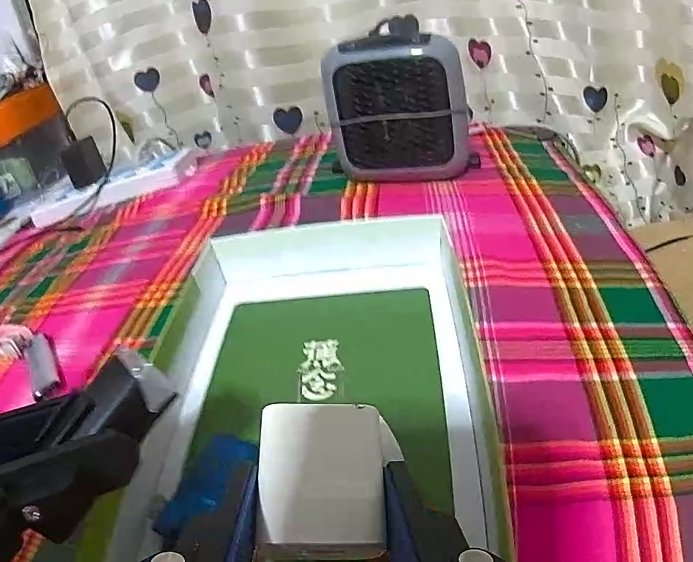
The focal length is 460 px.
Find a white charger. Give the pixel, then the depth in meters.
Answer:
[322,479], 0.104 meters

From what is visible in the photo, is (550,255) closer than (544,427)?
No

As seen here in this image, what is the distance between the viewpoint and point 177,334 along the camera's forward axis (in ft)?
0.736

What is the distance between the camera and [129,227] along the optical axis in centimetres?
44.0

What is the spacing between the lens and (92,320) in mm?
306

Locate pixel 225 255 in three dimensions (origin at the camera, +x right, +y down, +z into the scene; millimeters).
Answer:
(-77, -18, 283)

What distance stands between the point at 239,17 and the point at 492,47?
375mm

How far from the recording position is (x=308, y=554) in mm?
96

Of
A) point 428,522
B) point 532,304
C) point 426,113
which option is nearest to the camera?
point 428,522

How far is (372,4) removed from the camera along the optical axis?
57.9 centimetres

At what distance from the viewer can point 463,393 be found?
0.641ft

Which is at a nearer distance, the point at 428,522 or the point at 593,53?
the point at 428,522

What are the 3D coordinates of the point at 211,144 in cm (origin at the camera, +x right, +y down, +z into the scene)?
(-24.3, -26.0, 79.2)

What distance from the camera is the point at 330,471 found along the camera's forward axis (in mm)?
106

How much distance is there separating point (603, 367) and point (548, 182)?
0.747 ft

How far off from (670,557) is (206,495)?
184 millimetres

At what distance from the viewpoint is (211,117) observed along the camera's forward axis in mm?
773

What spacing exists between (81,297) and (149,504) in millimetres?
239
